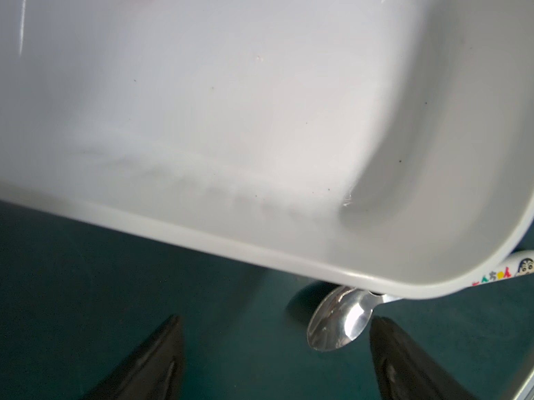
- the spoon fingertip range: 5.7 cm.
